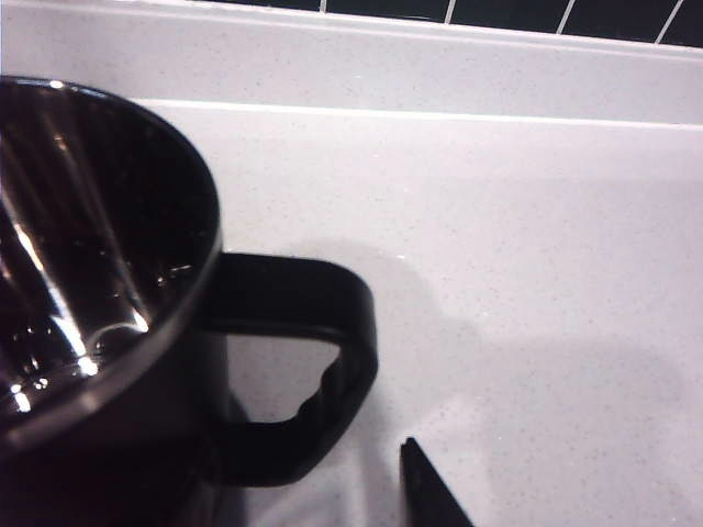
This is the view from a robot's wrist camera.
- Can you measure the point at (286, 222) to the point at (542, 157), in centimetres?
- 18.1 cm.
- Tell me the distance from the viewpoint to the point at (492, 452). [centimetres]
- 18.0 cm.
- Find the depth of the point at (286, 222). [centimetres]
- 24.7 cm.
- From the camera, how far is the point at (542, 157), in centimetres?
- 32.6 cm.
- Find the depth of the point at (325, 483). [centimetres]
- 16.4 cm.
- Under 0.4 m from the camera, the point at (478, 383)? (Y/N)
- Y.
